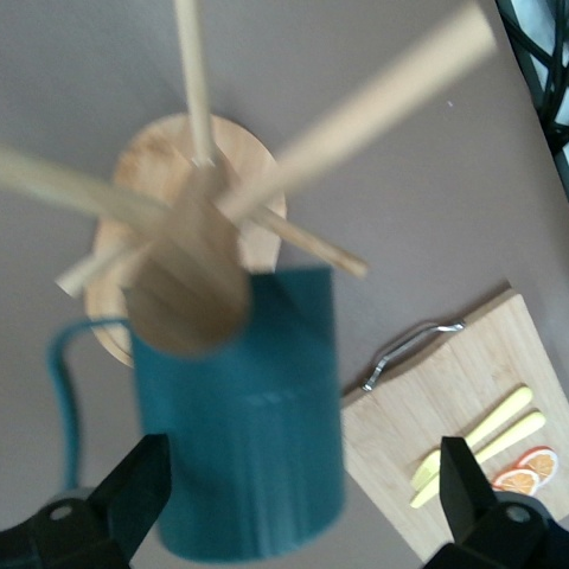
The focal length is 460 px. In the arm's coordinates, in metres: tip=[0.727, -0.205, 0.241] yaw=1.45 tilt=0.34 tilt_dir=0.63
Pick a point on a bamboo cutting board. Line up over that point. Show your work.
Bamboo cutting board: pixel (446, 394)
Where the gripper would land: (304, 463)
Offset right in the image ~ 0.182 m
Offset up in the image ~ -0.141 m (measured parallel to the ground, though from here the point appears above the landing spot)
Image right, in the arm's axes = (cos(yaw), sin(yaw)) = (cos(1.45), sin(1.45)) = (0.121, 0.993)
Image up, in the arm's axes = (-sin(yaw), cos(yaw)) = (-0.993, 0.121)
Move = offset right * image right + offset up * image up = 0.182 * (0.121, 0.993) + (-0.141) * (-0.993, 0.121) = (0.162, 0.164) m
Goal = tip + move = (0.727, -0.205) + (0.162, 0.164) = (0.889, -0.041) m
Distance to move = sqrt(0.162**2 + 0.164**2) = 0.231 m
Already lined up (within 0.02 m)? 0.231 >= 0.02, so no
